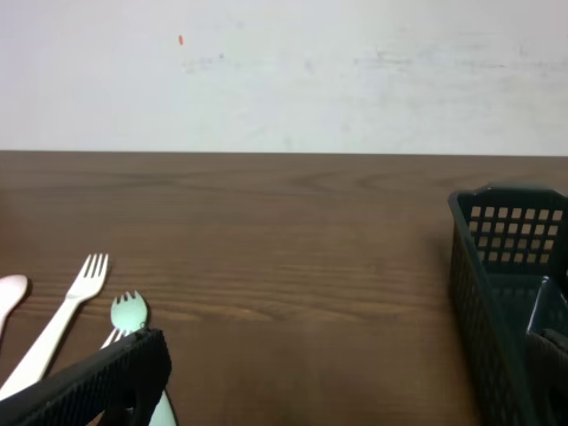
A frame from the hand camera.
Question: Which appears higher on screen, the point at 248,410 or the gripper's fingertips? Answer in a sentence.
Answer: The gripper's fingertips are higher in the image.

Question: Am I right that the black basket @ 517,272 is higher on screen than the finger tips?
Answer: Yes.

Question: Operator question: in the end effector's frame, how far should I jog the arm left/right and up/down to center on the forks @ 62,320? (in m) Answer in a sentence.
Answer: To center the forks @ 62,320 on the tool axis, the gripper moves 0.230 m to the left and 0.143 m down.

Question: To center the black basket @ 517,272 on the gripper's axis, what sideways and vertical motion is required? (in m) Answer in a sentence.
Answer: You'd move 0.170 m to the right and 0.141 m down.

